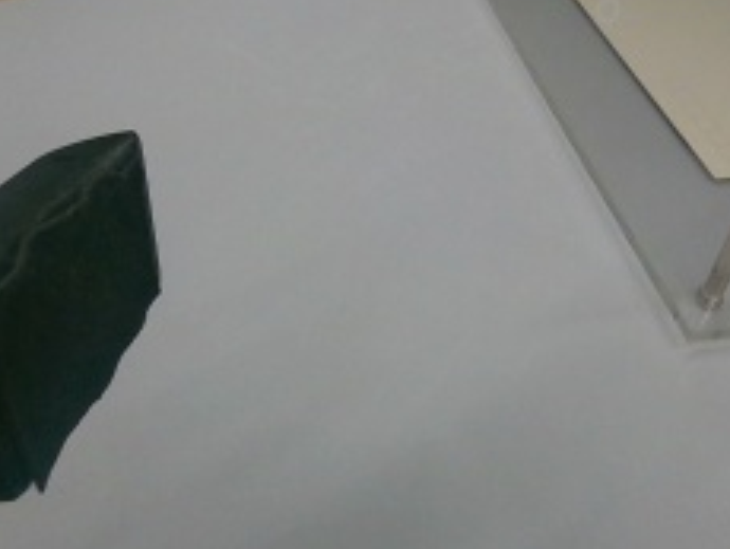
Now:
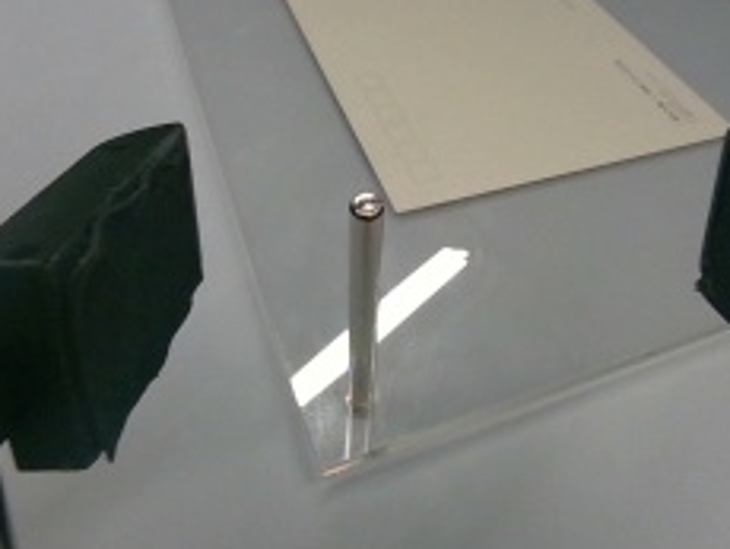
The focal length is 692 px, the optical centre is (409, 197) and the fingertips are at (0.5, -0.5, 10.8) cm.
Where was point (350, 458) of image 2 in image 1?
[705, 336]
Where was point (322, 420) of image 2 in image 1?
[682, 306]
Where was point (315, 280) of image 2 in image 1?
[657, 217]
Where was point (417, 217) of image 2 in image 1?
[728, 184]
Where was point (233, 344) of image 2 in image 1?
[598, 253]
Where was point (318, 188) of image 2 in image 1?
[647, 155]
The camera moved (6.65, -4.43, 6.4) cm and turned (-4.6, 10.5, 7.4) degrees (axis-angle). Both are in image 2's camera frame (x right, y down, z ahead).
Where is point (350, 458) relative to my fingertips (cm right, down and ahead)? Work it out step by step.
In image 1: (705, 336)
Lens distortion: small
Corrected for the turn = (705, 336) rotated by (4.6, -10.5, -7.4) degrees = (573, 244)
Shift in x = 573 − 350 = 223 px
Pixels from centre = 573 − 409 = 164 px
Depth = (focal length × move right − pixels from centre × move ahead) ÷ shift = (692 × 6.65 − 164 × 6.4) ÷ 223 = (4601.8 − 1049.6) ÷ 223 = 3552.2 ÷ 223 = 15.9 cm
Right of the camera = (x − centre x) × depth ÷ focal length = (350 − 409) × 15.9 ÷ 692 = -1.4 cm
Down from the camera = (y − centre y) × depth ÷ focal length = (458 − 197) × 15.9 ÷ 692 = 6.0 cm
Offset = (right, down, depth) − fingertips = (-1.4, 6.0, 15.9) − (0.5, -0.5, 10.8) = (-1.9, 6.5, 5.1) cm
Between the fingers? no
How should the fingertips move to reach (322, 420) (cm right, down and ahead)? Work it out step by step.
In image 1: (682, 306)
Lens distortion: small
Corrected for the turn = (682, 306) rotated by (4.6, -10.5, -7.4) degrees = (550, 219)
Shift in x = 550 − 322 = 228 px
Pixels from centre = 550 − 409 = 141 px
Depth = (focal length × move right − pixels from centre × move ahead) ÷ shift = (692 × 6.65 − 141 × 6.4) ÷ 228 = (4601.8 − 902.4) ÷ 228 = 3699.4 ÷ 228 = 16.2 cm
Right of the camera = (x − centre x) × depth ÷ focal length = (322 − 409) × 16.2 ÷ 692 = -2.0 cm
Down from the camera = (y − centre y) × depth ÷ focal length = (420 − 197) × 16.2 ÷ 692 = 5.2 cm
Offset = (right, down, depth) − fingertips = (-2.0, 5.2, 16.2) − (0.5, -0.5, 10.8) = (-2.5, 5.7, 5.4) cm
Between the fingers? no
